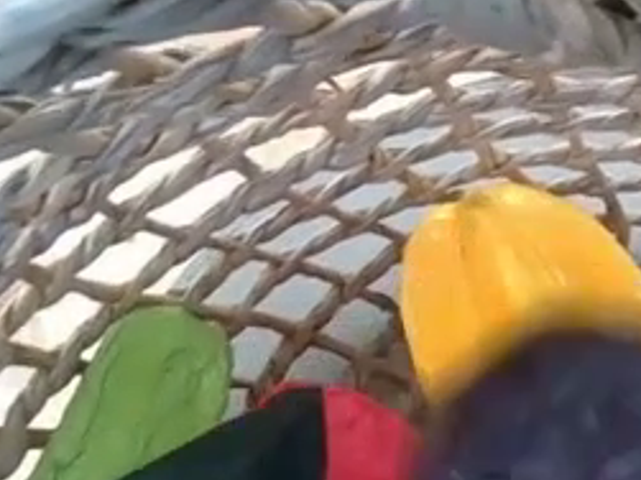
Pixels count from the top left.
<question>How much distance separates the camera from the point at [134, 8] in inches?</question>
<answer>4.5</answer>
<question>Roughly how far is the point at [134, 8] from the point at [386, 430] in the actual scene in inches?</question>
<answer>4.4</answer>
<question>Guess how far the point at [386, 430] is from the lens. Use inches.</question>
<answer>7.5</answer>
